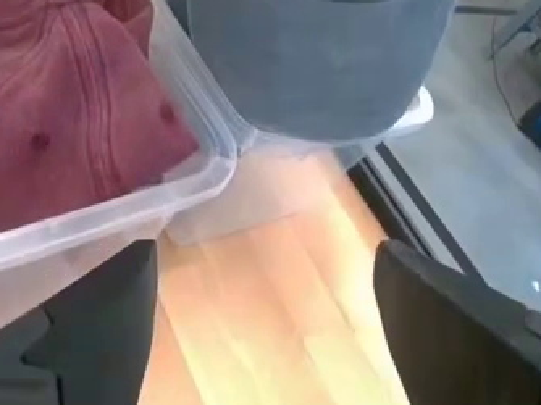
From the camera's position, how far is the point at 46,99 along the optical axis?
0.221 metres

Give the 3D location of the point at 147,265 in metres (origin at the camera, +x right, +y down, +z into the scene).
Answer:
(-0.021, 0.011, 0.090)

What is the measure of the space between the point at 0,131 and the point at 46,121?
19mm

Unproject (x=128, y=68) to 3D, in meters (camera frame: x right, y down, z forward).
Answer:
(-0.064, -0.060, 0.231)

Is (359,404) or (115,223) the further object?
(359,404)

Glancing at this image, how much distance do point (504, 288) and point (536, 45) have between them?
206.3cm

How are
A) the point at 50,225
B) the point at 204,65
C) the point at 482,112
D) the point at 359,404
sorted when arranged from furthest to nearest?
the point at 482,112
the point at 359,404
the point at 204,65
the point at 50,225

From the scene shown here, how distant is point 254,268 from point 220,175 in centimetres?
17.6

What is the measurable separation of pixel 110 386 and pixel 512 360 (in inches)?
2.07

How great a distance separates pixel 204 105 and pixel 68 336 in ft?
0.730

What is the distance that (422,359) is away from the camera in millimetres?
91

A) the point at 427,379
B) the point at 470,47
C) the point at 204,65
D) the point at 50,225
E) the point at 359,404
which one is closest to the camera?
the point at 427,379

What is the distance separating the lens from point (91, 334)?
66 mm

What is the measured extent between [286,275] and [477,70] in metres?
2.873

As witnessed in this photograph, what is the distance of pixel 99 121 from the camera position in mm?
229

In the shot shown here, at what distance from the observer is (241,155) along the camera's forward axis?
0.274 meters

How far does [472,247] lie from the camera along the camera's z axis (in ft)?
6.611

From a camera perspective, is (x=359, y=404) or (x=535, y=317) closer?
(x=535, y=317)

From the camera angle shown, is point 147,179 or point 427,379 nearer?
point 427,379

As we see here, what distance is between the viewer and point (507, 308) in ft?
0.257

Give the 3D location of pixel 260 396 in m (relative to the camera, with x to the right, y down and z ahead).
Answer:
(-0.007, 0.129, 0.360)

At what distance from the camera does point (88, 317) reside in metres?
0.069

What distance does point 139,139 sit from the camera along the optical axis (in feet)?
0.739
